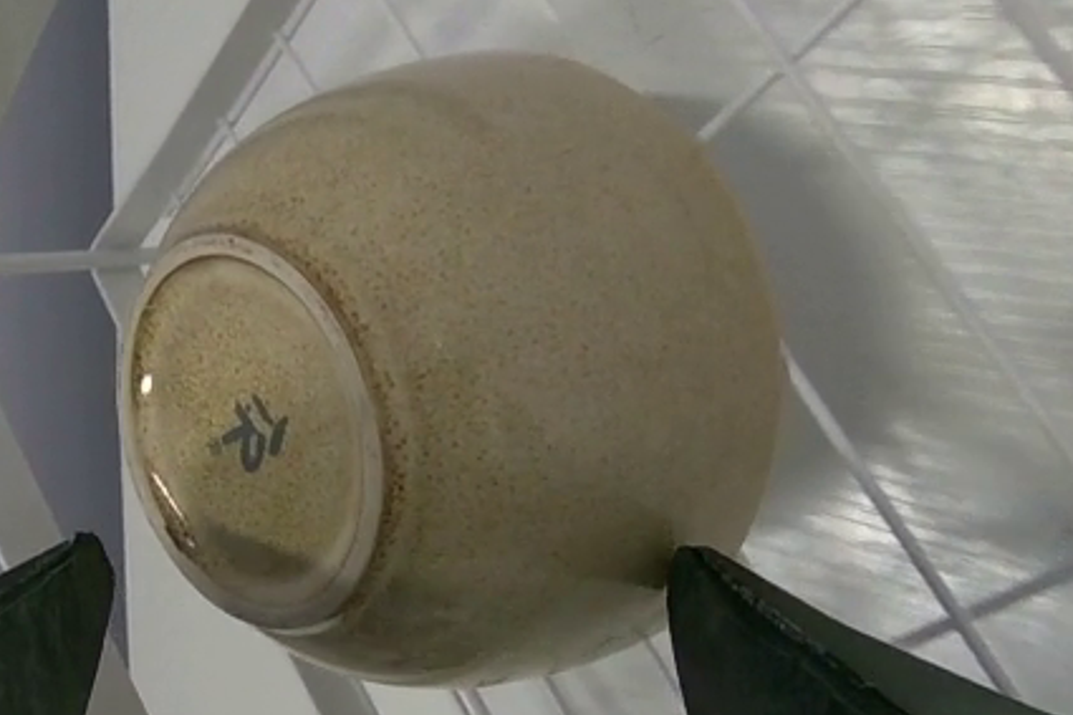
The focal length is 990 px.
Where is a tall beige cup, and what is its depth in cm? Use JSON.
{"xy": [453, 344], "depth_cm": 12.1}
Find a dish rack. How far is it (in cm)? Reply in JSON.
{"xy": [945, 49], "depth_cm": 17.6}
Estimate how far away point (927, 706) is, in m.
0.084
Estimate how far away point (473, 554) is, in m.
0.125
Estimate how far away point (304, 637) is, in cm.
13.8
